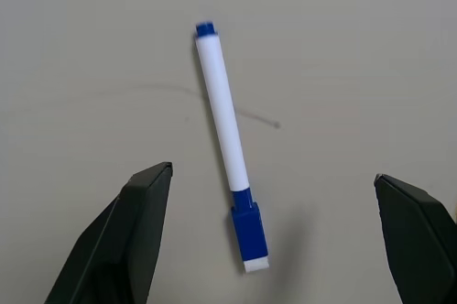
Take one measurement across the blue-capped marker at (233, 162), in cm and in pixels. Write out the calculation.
True span ≈ 12.6 cm
Endpoints: (204, 23), (257, 270)
Span in the image = √((257 - 204)² + (270 - 23)²) = 253 px
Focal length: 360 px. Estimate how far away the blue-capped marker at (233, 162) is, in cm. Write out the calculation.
Depth = focal length × true span / span in the image = 360 × 12.6 / 253 = 17.9 cm
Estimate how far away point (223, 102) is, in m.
0.167
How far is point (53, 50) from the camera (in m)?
0.158
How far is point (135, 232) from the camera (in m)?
0.089
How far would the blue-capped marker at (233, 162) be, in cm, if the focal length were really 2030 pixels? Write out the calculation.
Depth = focal length × true span / span in the image = 2030 × 12.6 / 253 = 101.1 cm
